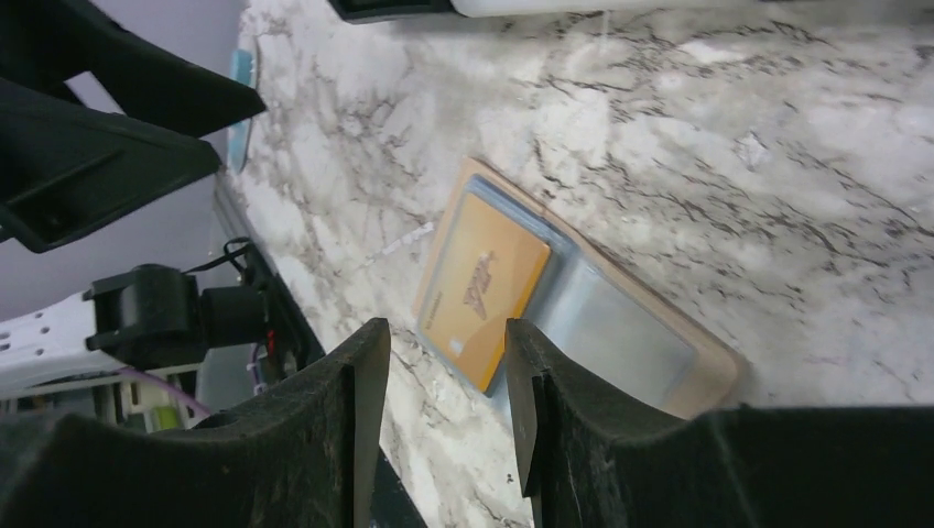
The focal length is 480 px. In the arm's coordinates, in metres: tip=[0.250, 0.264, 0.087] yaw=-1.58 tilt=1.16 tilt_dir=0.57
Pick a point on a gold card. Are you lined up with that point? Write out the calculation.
Gold card: pixel (491, 255)
Where the gripper would land if lowered straight down: (587, 310)
Gap right in the picture: about -0.045 m
Gap up in the picture: about 0.023 m
Picture right, in the arm's axes = (cos(yaw), sin(yaw)) = (cos(-1.58), sin(-1.58)) = (-0.009, -1.000)
Picture up, in the arm's axes = (-sin(yaw), cos(yaw)) = (1.000, -0.009)
Move = gap right * picture right + gap up * picture up = -0.045 * (-0.009, -1.000) + 0.023 * (1.000, -0.009) = (0.023, 0.045) m
Target = tip + move = (0.250, 0.264) + (0.023, 0.045) = (0.273, 0.309) m
Distance to move = sqrt(0.023^2 + 0.045^2) = 0.051 m
Lined up (within 0.02 m)? 0.051 >= 0.02, so no
